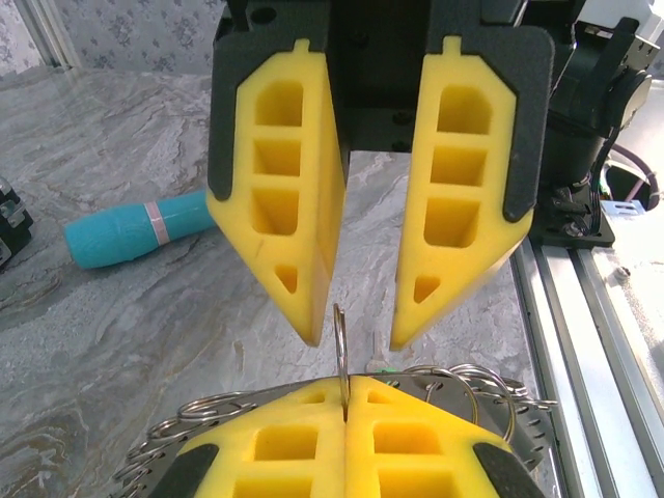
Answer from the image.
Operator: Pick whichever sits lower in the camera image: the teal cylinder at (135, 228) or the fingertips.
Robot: the fingertips
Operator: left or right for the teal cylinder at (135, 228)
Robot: left
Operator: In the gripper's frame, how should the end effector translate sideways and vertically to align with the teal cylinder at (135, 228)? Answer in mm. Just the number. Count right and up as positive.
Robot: (-163, -51)
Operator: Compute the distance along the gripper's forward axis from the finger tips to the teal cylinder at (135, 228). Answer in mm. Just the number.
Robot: 224
